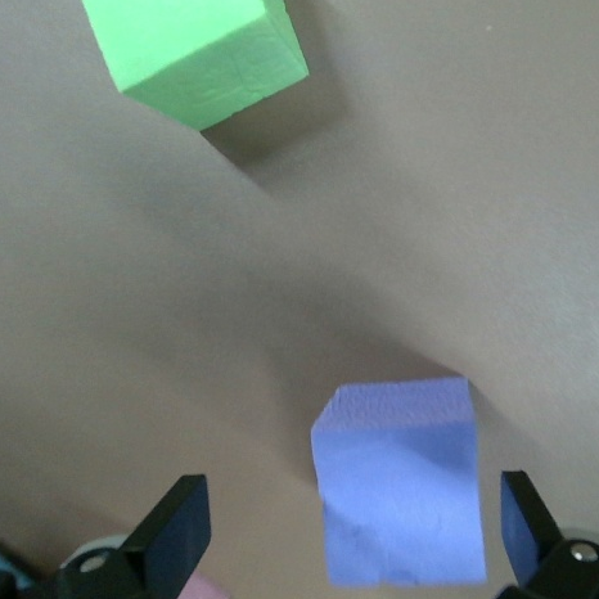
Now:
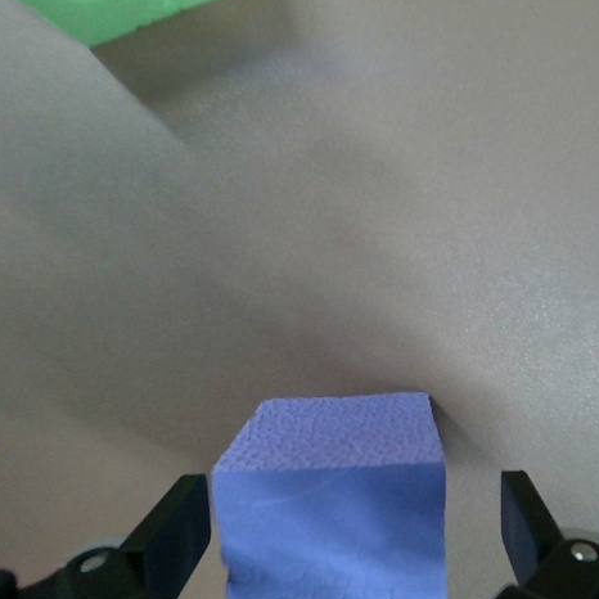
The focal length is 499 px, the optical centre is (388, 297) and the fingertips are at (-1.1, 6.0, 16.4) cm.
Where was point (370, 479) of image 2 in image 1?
[422, 435]
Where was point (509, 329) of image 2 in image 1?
[527, 323]
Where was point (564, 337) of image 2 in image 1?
[573, 327]
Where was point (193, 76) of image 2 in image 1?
[274, 145]
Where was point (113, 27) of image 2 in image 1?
[217, 116]
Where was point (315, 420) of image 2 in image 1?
[380, 398]
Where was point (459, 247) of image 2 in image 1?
[484, 261]
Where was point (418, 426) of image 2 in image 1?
[457, 399]
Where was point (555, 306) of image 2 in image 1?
[564, 303]
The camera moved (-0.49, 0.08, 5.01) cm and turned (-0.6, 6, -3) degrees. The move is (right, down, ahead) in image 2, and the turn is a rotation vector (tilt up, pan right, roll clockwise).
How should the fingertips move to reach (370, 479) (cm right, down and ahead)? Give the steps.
Same point in image 1: (422, 435)
Lens distortion: small
With the camera's turn undone = (422, 435) rotated by (0.6, -6, 3) degrees = (363, 429)
Parallax in y = 429 - 479 = -50 px
Pixels from centre = 429 - 297 = 132 px
Depth = (focal length * move down - pixels from centre * move ahead) / parallax = (499 * 0.08 - 132 * 5.01) / (-50) = (39.92 - 661.32) / (-50) = -621.4 / (-50) = 12.4 cm
Right of the camera = (x - centre x) * depth / focal length = (370 - 388) * 12.4 / 499 = -0.4 cm
Down from the camera = (y - centre y) * depth / focal length = (479 - 297) * 12.4 / 499 = 4.5 cm
From the fingertips = (right, down, depth) - fingertips = (-0.4, 4.5, 12.4) - (-1.1, 6.0, 16.4) = (0.7, -1.5, -4.0) cm
Between the fingers? no
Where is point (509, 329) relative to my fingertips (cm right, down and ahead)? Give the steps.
Same point in image 1: (527, 323)
Lens distortion: small
With the camera's turn undone = (527, 323) rotated by (0.6, -6, 3) degrees = (471, 323)
Parallax in x = 471 - 509 = -38 px
Pixels from centre = 471 - 388 = 83 px
Depth = (focal length * move right - pixels from centre * move ahead) / parallax = (499 * (-0.49) - 83 * 5.01) / (-38) = (-244.51 - 415.83) / (-38) = -660.34 / (-38) = 17.4 cm
Right of the camera = (x - centre x) * depth / focal length = (509 - 388) * 17.4 / 499 = 4.2 cm
Down from the camera = (y - centre y) * depth / focal length = (329 - 297) * 17.4 / 499 = 1.1 cm
From the fingertips = (right, down, depth) - fingertips = (4.2, 1.1, 17.4) - (-1.1, 6.0, 16.4) = (5.3, -4.9, 1.0) cm
Between the fingers? no
